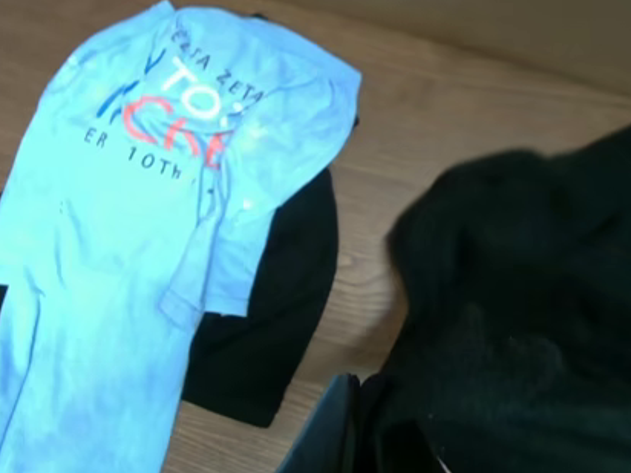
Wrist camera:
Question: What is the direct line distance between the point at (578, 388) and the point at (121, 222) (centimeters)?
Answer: 44.1 cm

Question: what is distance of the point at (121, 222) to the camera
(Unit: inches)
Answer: 19.0 in

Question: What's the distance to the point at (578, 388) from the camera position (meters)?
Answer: 0.420 m

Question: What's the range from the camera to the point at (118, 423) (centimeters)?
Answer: 46.1 cm

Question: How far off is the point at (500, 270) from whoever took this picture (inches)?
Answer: 18.1 in

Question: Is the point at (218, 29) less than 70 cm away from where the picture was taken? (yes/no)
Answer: yes

